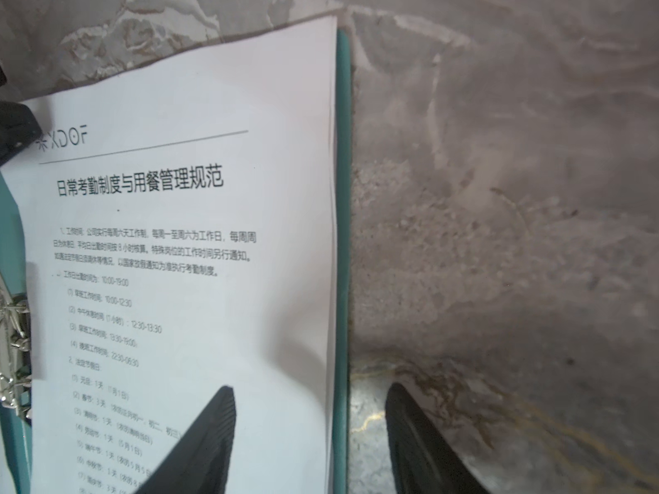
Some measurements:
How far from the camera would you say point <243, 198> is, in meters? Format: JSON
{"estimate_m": 0.11}

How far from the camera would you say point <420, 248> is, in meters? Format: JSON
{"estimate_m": 0.09}

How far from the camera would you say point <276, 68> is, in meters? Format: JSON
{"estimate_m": 0.10}

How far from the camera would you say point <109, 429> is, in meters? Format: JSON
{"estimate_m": 0.15}

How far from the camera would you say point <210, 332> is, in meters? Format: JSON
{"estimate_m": 0.12}

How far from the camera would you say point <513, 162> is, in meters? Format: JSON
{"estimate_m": 0.08}

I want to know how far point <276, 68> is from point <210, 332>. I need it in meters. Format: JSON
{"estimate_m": 0.10}

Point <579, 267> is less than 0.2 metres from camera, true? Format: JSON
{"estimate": true}

